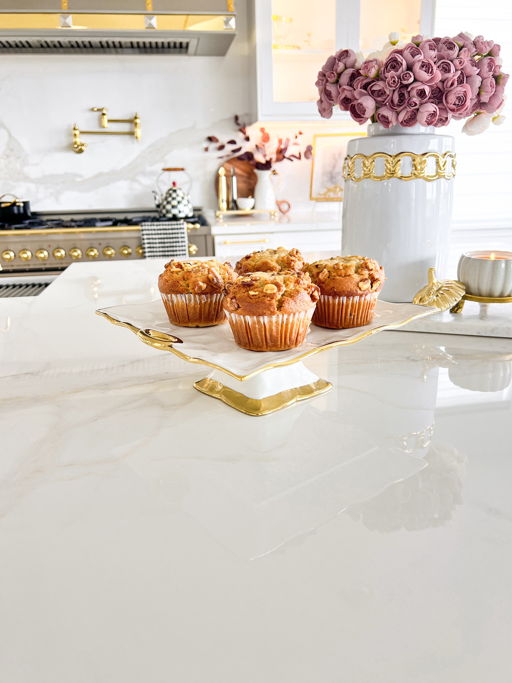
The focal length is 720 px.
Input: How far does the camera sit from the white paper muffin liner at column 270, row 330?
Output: Roughly 25.8 in.
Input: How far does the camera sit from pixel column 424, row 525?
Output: Roughly 21.6 in.
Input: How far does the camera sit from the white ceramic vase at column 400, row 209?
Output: Roughly 37.1 in.
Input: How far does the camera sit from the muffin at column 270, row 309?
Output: Roughly 25.4 in.
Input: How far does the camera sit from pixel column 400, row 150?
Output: Roughly 36.7 in.
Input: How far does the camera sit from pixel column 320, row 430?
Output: Roughly 25.9 in.
